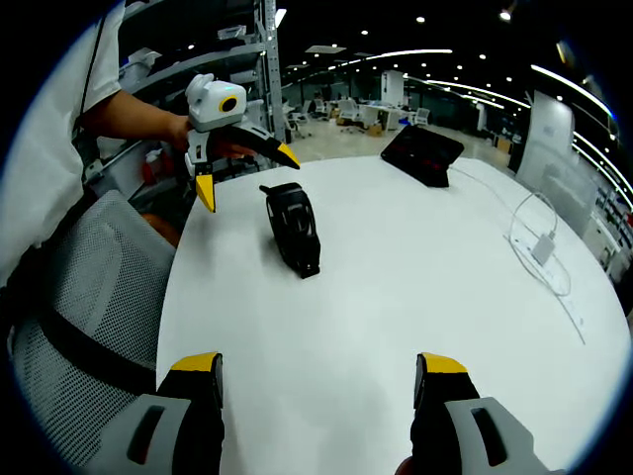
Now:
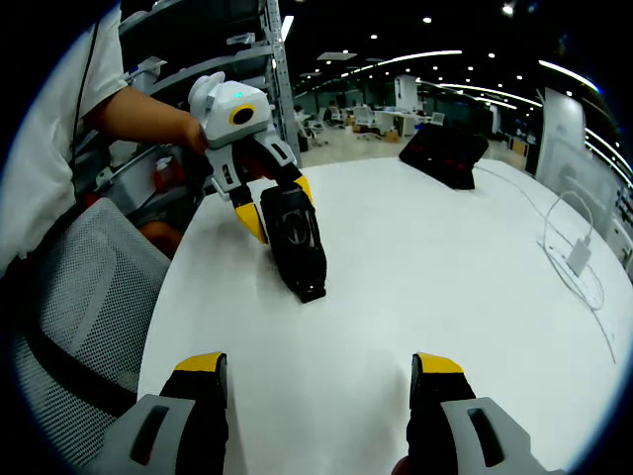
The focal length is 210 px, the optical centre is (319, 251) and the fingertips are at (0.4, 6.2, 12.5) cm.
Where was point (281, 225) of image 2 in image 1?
[287, 216]
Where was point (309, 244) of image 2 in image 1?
[307, 232]
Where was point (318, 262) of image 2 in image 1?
[315, 246]
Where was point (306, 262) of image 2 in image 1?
[305, 246]
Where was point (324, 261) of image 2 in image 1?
[319, 245]
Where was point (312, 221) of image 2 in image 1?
[310, 214]
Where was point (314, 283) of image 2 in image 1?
[311, 262]
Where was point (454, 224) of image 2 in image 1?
[427, 218]
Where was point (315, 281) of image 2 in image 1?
[311, 261]
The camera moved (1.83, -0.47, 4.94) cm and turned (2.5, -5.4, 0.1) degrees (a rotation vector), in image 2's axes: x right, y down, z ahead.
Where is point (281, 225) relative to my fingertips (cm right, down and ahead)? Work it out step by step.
Match in image 1: (287, 216)
Lens distortion: small
With the camera's turn undone = (287, 216) rotated by (-2.5, 5.4, -0.1) degrees = (307, 226)
Shift in x = 307 - 281 = 26 px
Pixels from centre = 307 - 319 = -12 px
Depth = (focal length × move right - pixels from centre × move ahead) / shift = (210 × 1.83 - (-12) × 4.94) / 26 = (384.3 - (-59.28)) / 26 = 443.58 / 26 = 17.1 cm
Right of the camera = (x - centre x) × depth / focal length = (281 - 319) × 17.1 / 210 = -3.1 cm
Down from the camera = (y - centre y) × depth / focal length = (225 - 251) × 17.1 / 210 = -2.1 cm
Offset = (right, down, depth) - fingertips = (-3.1, -2.1, 17.1) - (0.4, 6.2, 12.5) = (-3.5, -8.3, 4.6) cm
Is that point where the fingertips would close? no
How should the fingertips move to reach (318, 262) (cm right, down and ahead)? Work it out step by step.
Match in image 1: (315, 246)
Lens distortion: small
With the camera's turn undone = (315, 246) rotated by (-2.5, 5.4, -0.1) degrees = (335, 255)
Shift in x = 335 - 318 = 17 px
Pixels from centre = 335 - 319 = 16 px
Depth = (focal length × move right - pixels from centre × move ahead) / shift = (210 × 1.83 - 16 × 4.94) / 17 = (384.3 - 79.04) / 17 = 305.26 / 17 = 18.0 cm
Right of the camera = (x - centre x) × depth / focal length = (318 - 319) × 18.0 / 210 = -0.1 cm
Down from the camera = (y - centre y) × depth / focal length = (262 - 251) × 18.0 / 210 = 0.9 cm
Offset = (right, down, depth) - fingertips = (-0.1, 0.9, 18.0) - (0.4, 6.2, 12.5) = (-0.5, -5.3, 5.5) cm
Is that point where the fingertips would close? no
